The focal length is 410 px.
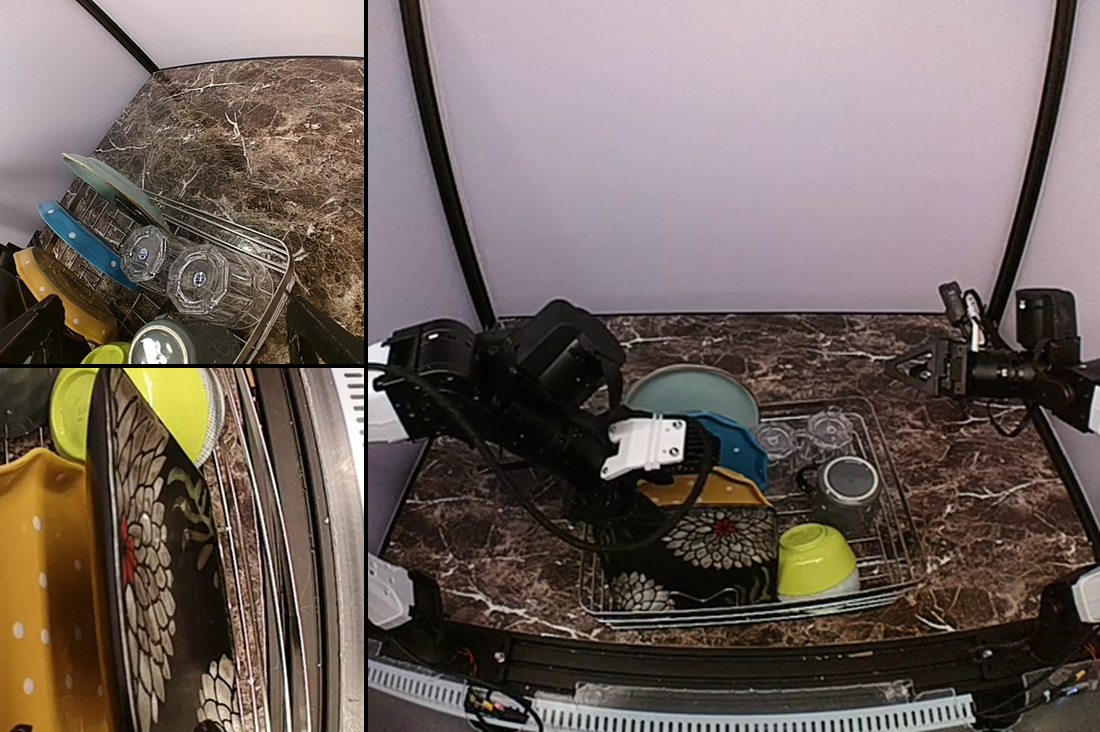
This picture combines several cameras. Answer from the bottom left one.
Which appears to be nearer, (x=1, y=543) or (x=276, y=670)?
(x=1, y=543)

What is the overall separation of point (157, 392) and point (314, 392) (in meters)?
0.172

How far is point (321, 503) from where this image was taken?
31.5 cm

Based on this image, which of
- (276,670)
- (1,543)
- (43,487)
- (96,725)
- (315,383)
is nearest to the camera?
(1,543)

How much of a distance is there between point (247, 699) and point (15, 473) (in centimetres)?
23.5

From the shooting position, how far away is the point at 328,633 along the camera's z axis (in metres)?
0.305

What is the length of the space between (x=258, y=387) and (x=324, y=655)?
0.222 meters

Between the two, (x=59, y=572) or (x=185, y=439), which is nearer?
(x=59, y=572)

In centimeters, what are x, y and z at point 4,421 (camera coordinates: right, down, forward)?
(-12.8, -9.4, 26.9)

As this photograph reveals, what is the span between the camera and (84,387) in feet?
0.749

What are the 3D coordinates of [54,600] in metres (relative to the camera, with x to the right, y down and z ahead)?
(-0.065, 0.026, 0.204)

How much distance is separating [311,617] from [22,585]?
218mm

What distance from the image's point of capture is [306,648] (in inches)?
11.99

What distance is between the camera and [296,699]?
0.983 ft

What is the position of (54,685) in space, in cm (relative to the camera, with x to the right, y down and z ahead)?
(-6.1, 6.8, 19.1)

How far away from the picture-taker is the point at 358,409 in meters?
0.321

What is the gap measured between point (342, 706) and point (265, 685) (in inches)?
2.65

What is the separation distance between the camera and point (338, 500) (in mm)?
314

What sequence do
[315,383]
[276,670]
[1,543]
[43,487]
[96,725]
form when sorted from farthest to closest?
[315,383] > [276,670] > [96,725] > [43,487] > [1,543]

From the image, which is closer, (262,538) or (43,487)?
(43,487)

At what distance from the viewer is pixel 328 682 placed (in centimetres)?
30.1

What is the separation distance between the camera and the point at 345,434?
0.320 meters

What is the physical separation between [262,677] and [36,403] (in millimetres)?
263
